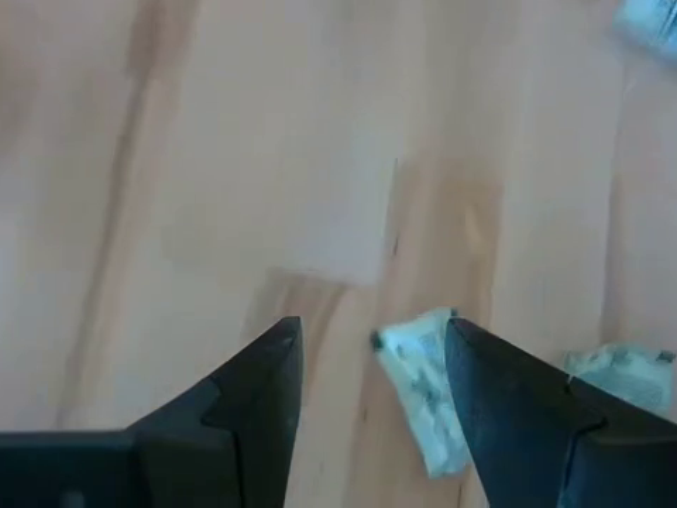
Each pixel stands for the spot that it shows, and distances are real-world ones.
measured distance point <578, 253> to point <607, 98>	0.068 m
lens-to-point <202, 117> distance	0.174 m
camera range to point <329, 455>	0.157 m
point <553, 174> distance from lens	0.182 m
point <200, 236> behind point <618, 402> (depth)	0.099 m
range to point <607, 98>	0.190 m
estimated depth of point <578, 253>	0.177 m
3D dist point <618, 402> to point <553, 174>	0.134 m
